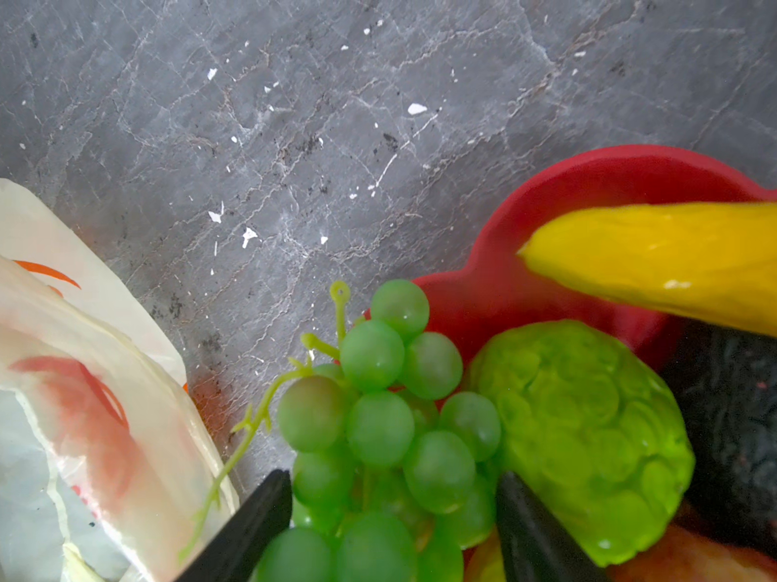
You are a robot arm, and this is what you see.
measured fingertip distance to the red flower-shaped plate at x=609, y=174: 11.2 cm.
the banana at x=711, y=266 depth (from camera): 6.7 cm.
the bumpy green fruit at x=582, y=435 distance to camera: 9.4 cm.
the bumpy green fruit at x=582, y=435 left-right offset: Right 5.4 cm.
